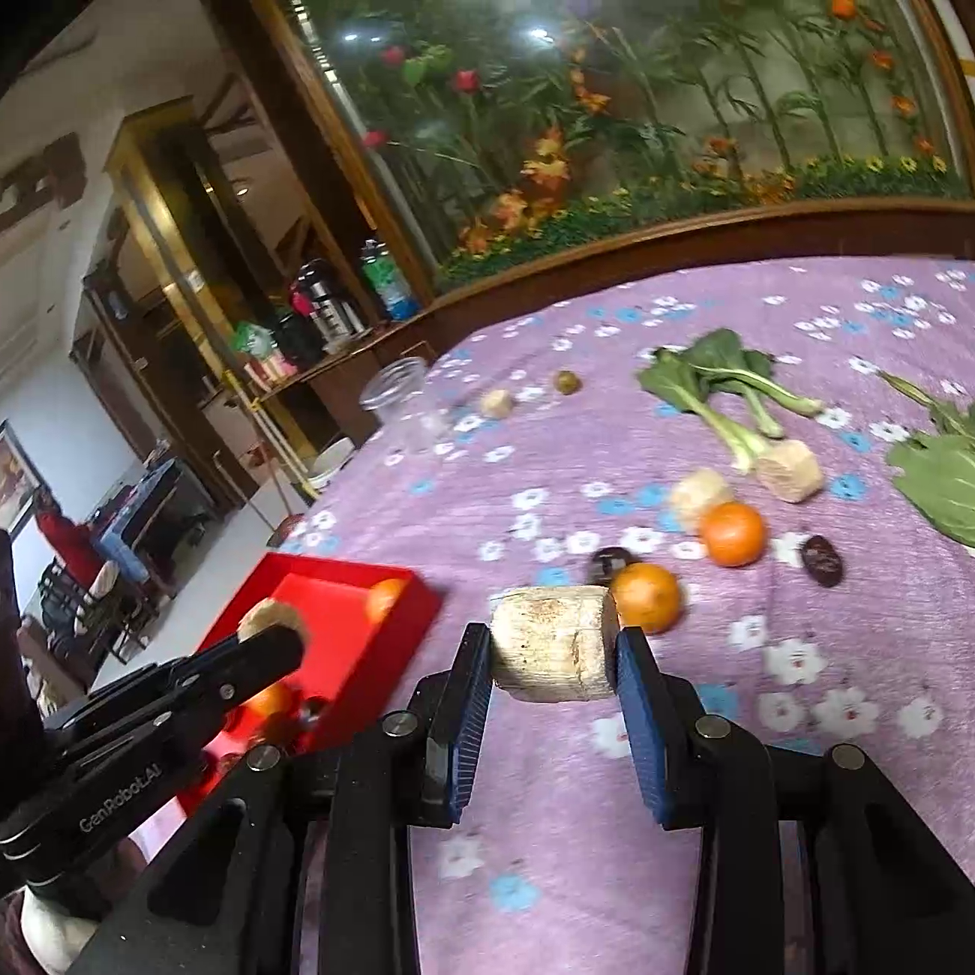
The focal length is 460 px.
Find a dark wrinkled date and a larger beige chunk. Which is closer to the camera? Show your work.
Dark wrinkled date: at (820, 560), depth ≈ 19.1 cm
Larger beige chunk: at (554, 634), depth ≈ 11.5 cm
Depths: 11.5 < 19.1
Closer to the camera: larger beige chunk
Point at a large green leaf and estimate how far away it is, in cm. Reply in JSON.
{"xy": [937, 472], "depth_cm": 19.0}
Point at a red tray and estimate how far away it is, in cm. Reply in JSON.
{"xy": [375, 655], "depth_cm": 24.4}
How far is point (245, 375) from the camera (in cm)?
176.1
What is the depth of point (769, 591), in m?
0.206
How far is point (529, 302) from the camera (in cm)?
130.1
